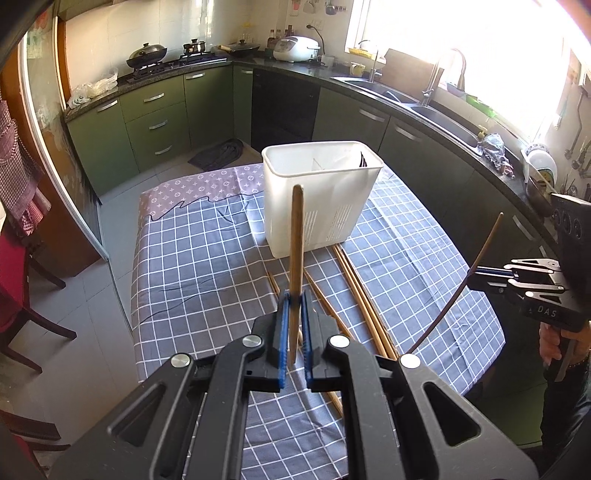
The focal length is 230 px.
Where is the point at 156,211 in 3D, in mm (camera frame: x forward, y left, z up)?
(381, 266, 58)

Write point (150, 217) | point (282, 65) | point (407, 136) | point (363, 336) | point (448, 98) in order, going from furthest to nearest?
point (282, 65) > point (448, 98) > point (407, 136) > point (150, 217) > point (363, 336)

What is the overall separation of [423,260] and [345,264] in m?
0.163

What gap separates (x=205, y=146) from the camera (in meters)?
1.707

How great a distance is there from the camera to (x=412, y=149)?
78.1 cm

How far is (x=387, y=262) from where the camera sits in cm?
36.3

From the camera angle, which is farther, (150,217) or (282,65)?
(282,65)

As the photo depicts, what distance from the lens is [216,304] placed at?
0.289 metres

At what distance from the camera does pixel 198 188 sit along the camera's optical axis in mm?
428

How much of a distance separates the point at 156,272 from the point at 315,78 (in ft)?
3.641

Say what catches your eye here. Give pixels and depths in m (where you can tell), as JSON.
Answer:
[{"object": "white plastic utensil holder", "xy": [321, 199], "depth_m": 0.266}, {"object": "sink", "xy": [434, 114], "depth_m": 0.901}, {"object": "light wooden chopstick", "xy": [296, 236]}, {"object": "blue checked cloth", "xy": [200, 259], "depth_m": 0.331}]

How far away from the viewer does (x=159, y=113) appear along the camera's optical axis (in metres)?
1.203

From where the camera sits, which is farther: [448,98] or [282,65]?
[282,65]

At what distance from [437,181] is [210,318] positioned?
0.914 metres

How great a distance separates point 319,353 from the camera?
76 millimetres

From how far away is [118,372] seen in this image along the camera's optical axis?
695 mm

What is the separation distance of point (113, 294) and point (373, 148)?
1524 mm

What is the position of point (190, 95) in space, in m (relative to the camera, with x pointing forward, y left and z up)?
(1.269, 0.742, 1.057)
